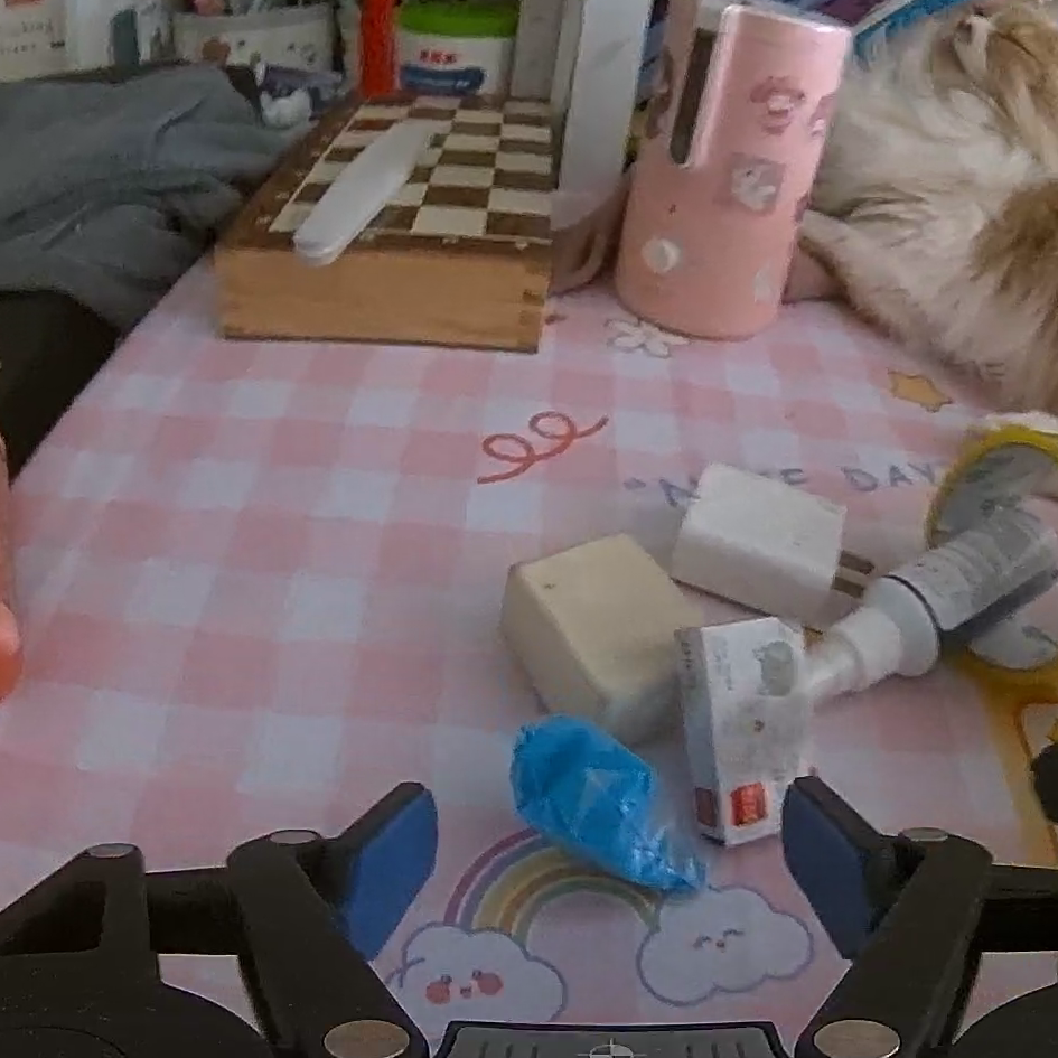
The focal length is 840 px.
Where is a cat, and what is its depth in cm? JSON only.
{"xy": [975, 213], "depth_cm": 39.4}
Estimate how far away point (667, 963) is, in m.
0.19
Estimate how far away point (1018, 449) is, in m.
0.24
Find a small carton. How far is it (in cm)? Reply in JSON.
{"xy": [745, 693], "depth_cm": 20.2}
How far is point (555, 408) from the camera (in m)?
0.33
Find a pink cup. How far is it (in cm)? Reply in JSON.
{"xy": [751, 72], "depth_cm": 29.2}
